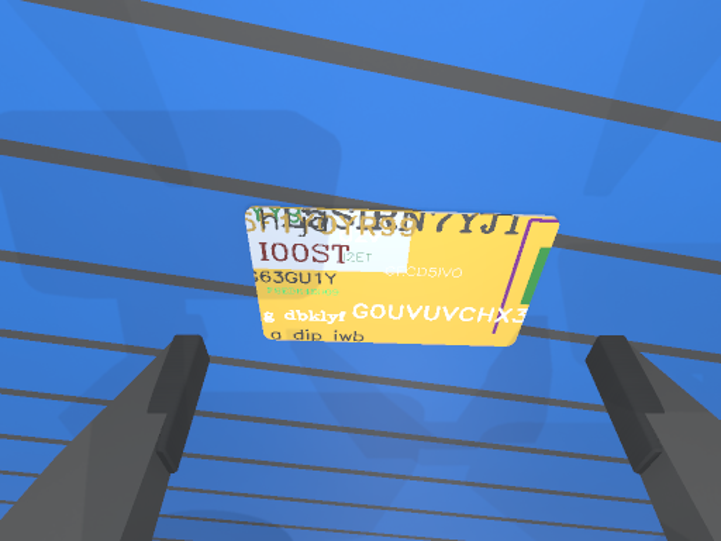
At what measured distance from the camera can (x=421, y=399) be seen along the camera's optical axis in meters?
0.18

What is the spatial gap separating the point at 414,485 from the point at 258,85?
20.4 centimetres

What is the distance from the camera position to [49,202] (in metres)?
0.12

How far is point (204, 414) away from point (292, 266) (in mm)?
93

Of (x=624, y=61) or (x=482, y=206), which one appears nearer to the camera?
(x=624, y=61)

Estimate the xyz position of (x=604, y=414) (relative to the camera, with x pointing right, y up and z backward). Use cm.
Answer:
(10.0, -5.9, -18.9)

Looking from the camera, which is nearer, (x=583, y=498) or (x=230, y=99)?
(x=230, y=99)

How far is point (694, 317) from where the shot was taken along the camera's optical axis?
0.496 ft

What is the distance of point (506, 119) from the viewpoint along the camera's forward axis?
108 millimetres

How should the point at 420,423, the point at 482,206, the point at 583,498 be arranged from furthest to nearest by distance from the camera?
the point at 583,498 → the point at 420,423 → the point at 482,206

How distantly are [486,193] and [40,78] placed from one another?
108 millimetres

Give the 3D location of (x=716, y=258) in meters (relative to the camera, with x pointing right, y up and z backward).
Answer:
(0.103, 0.003, -0.135)

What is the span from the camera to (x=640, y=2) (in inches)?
3.63

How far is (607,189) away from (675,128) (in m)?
0.02

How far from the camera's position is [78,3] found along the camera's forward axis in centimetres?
9.4

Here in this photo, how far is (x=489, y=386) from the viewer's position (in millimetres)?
177

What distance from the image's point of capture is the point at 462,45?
9.8 cm
